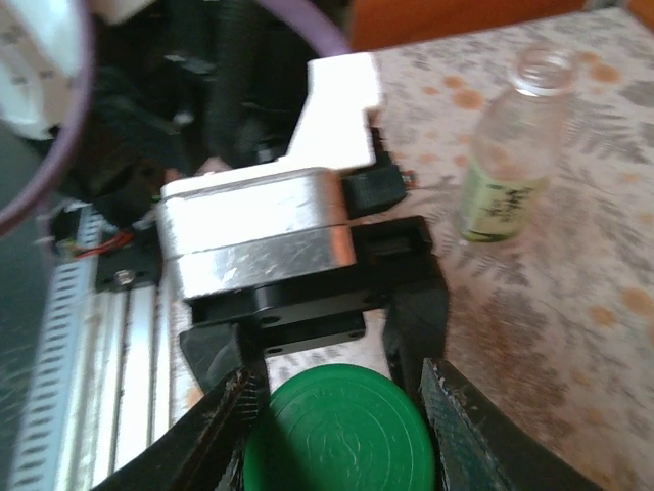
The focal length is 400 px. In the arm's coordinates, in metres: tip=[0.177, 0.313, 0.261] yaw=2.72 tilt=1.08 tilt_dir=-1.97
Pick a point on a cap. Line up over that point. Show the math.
Cap: pixel (341, 429)
Spot straight below the gripper: (336, 382)
Gap right in the picture: about 0.001 m
Gap up in the picture: about -0.012 m
Picture right, in the arm's axes = (cos(yaw), sin(yaw)) = (cos(2.72), sin(2.72)) = (-0.912, 0.409)
Picture up, in the arm's axes = (-sin(yaw), cos(yaw)) = (-0.409, -0.912)
Move = gap right * picture right + gap up * picture up = 0.001 * (-0.912, 0.409) + (-0.012) * (-0.409, -0.912) = (0.004, 0.011) m
New position = tip + move = (0.177, 0.313) + (0.004, 0.011) = (0.181, 0.324) m
Distance to move = sqrt(0.004^2 + 0.011^2) = 0.012 m
Lined up before the move (within 0.02 m)? 0.012 < 0.02, so yes
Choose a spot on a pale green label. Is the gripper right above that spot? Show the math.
Pale green label: pixel (496, 207)
Spot straight below the gripper: (336, 382)
Gap right in the picture: about 0.129 m
Gap up in the picture: about 0.188 m
Picture right, in the arm's axes = (cos(yaw), sin(yaw)) = (cos(2.72), sin(2.72)) = (-0.912, 0.409)
Picture up, in the arm's axes = (-sin(yaw), cos(yaw)) = (-0.409, -0.912)
Move = gap right * picture right + gap up * picture up = 0.129 * (-0.912, 0.409) + 0.188 * (-0.409, -0.912) = (-0.195, -0.119) m
New position = tip + move = (0.177, 0.313) + (-0.195, -0.119) = (-0.018, 0.194) m
Distance to move = sqrt((-0.195)^2 + (-0.119)^2) = 0.228 m
Lined up (within 0.02 m)? 0.228 >= 0.02, so no
